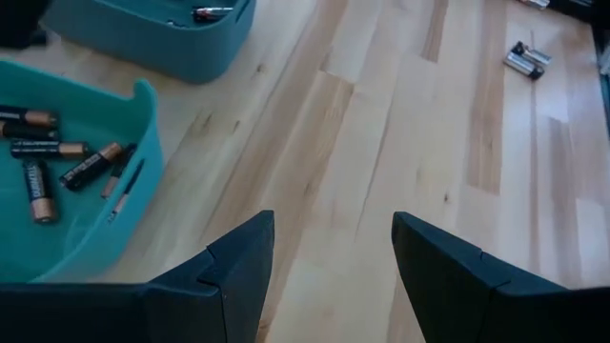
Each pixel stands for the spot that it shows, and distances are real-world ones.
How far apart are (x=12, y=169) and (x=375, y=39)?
1.250ft

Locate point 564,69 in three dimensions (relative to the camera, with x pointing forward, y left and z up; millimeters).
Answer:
(425, -358, 148)

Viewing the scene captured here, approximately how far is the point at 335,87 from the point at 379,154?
0.090m

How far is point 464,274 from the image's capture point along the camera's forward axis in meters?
0.066

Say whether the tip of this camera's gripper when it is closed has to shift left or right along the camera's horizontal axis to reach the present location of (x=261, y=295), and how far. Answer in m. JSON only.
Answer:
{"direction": "left", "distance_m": 0.023}

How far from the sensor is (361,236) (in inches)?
10.67

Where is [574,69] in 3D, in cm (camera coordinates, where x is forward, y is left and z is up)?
(42.9, -37.5, 14.9)

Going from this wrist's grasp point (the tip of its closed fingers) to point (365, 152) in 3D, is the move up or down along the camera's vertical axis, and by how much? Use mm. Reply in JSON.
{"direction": "up", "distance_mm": 41}

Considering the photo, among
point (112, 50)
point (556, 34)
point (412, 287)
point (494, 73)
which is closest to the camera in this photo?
point (412, 287)

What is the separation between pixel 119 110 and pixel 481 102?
1.247 ft

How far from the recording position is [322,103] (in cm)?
32.5

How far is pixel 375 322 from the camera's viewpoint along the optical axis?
9.58 inches

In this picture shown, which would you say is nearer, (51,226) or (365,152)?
(51,226)

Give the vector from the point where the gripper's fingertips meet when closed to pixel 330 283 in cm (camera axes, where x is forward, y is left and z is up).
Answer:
(14.0, -0.8, -6.9)

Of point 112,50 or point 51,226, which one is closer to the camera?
point 51,226

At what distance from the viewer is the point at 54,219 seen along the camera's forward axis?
0.227 meters

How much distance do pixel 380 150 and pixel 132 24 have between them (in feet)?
0.795

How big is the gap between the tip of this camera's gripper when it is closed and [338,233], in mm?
163

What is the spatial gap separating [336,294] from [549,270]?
0.691 ft

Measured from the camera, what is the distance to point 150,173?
0.223 metres

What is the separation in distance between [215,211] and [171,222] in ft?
0.117

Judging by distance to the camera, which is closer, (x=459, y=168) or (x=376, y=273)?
(x=376, y=273)

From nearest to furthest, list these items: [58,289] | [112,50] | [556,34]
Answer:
[58,289] → [112,50] → [556,34]

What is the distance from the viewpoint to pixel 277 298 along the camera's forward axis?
0.238 m

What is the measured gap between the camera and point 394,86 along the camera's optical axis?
0.353m

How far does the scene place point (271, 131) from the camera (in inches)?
11.77

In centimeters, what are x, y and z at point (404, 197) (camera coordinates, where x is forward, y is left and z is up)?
(29.5, -9.3, -2.2)
